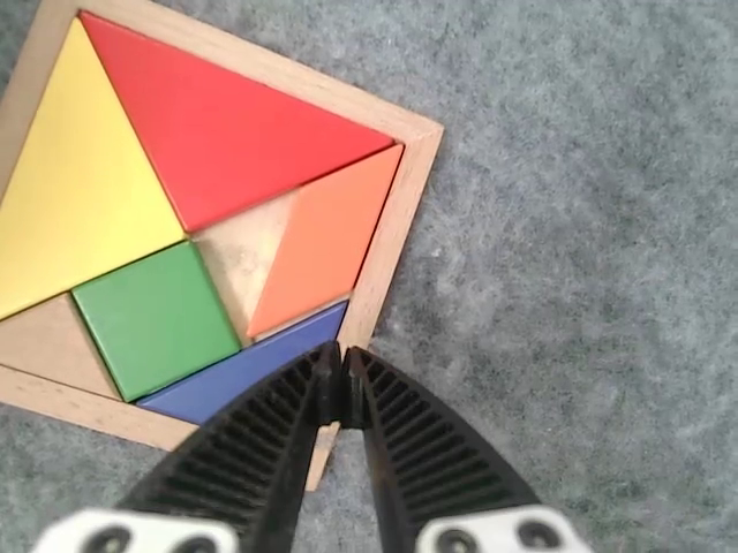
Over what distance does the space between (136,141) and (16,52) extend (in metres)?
0.046

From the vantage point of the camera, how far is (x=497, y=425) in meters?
0.176

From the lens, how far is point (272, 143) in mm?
156

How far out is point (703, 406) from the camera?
0.187 metres

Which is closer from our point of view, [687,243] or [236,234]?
[236,234]

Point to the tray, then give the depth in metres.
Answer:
(418, 156), 0.163 metres

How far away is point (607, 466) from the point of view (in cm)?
18.1

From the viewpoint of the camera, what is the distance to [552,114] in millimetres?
180

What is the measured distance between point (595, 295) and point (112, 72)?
0.549ft

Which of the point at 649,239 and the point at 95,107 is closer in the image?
the point at 95,107

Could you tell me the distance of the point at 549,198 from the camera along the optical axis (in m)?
0.179

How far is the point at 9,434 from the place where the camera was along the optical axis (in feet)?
0.501

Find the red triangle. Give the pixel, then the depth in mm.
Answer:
(225, 128), 153 mm

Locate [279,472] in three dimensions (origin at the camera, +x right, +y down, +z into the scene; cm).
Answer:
(-1.7, 3.3, 8.8)

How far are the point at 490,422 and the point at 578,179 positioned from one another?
89mm

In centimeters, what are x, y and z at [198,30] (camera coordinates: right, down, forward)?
(-5.3, -7.2, 15.2)

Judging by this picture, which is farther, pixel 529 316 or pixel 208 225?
pixel 529 316

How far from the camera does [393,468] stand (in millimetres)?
89

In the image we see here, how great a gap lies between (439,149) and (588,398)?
0.327ft
